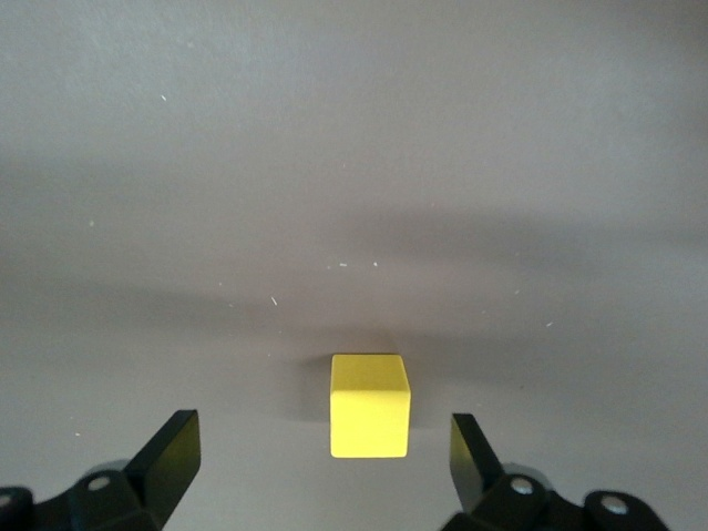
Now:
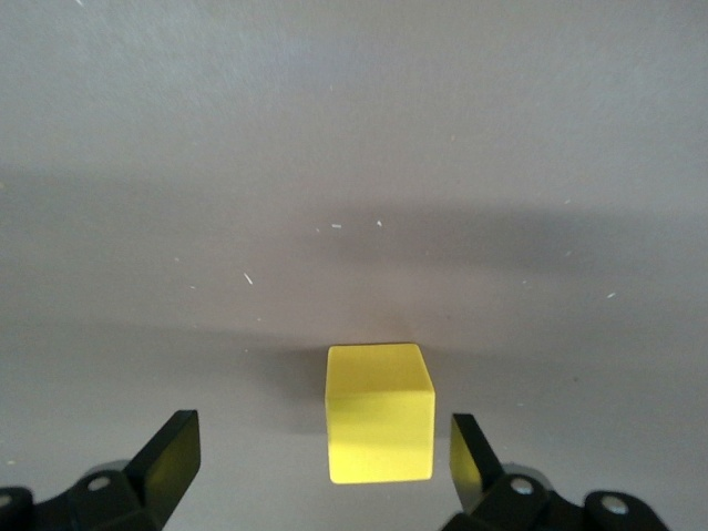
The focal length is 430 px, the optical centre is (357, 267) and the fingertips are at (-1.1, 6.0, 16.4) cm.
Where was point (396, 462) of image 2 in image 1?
[380, 444]
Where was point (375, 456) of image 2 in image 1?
[365, 438]
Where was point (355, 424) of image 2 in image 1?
[351, 414]
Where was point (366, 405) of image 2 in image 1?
[360, 400]
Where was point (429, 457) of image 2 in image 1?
[405, 440]
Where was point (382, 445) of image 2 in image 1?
[371, 429]
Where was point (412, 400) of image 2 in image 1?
[394, 398]
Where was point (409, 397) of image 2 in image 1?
[391, 395]
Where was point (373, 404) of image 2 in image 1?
[365, 400]
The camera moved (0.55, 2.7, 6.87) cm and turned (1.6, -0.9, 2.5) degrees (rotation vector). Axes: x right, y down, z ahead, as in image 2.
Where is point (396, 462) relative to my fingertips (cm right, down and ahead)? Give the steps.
In image 1: (380, 444)
Lens distortion: small
Without the rotation = (380, 444) rotated by (-1.6, 0.9, -2.5) degrees = (395, 457)
Disparity in y = 457 - 462 = -5 px, too small to triangulate
Depth ≈ 19.9 cm
Right of the camera = (x - centre x) · depth / focal length = (396 - 357) · 19.9 / 430 = 1.8 cm
Down from the camera = (y - centre y) · depth / focal length = (462 - 267) · 19.9 / 430 = 9.0 cm
From the fingertips = (right, down, depth) - fingertips = (1.8, 9.0, 19.9) - (-1.1, 6.0, 16.4) = (2.9, 3.0, 3.5) cm
Between the fingers? no
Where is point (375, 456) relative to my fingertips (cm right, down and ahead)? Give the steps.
In image 1: (365, 438)
Lens distortion: small
Without the rotation = (365, 438) rotated by (-1.6, 0.9, -2.5) degrees = (380, 451)
Disparity in x = 380 - 375 = 5 px, too small to triangulate
Depth ≈ 19.7 cm
Right of the camera = (x - centre x) · depth / focal length = (375 - 357) · 19.7 / 430 = 0.8 cm
Down from the camera = (y - centre y) · depth / focal length = (456 - 267) · 19.7 / 430 = 8.7 cm
From the fingertips = (right, down, depth) - fingertips = (0.8, 8.7, 19.7) - (-1.1, 6.0, 16.4) = (1.9, 2.7, 3.3) cm
Between the fingers? no
